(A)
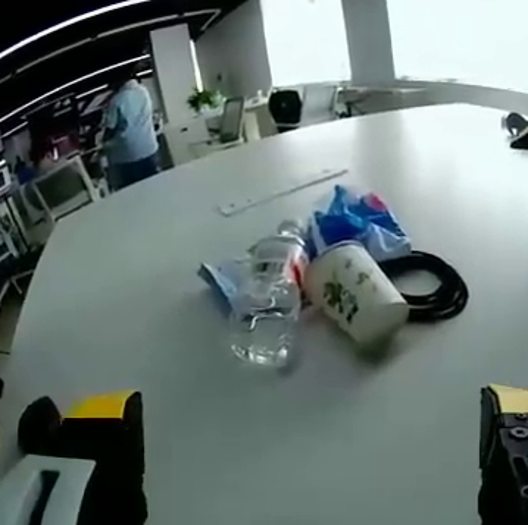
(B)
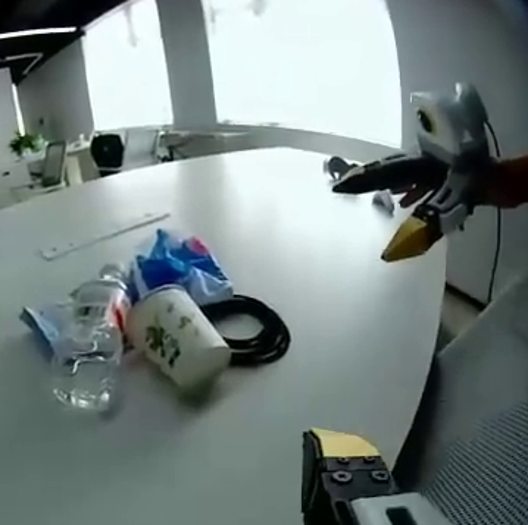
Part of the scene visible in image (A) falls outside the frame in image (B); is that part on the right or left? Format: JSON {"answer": "left"}
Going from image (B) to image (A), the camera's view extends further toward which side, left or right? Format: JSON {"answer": "left"}
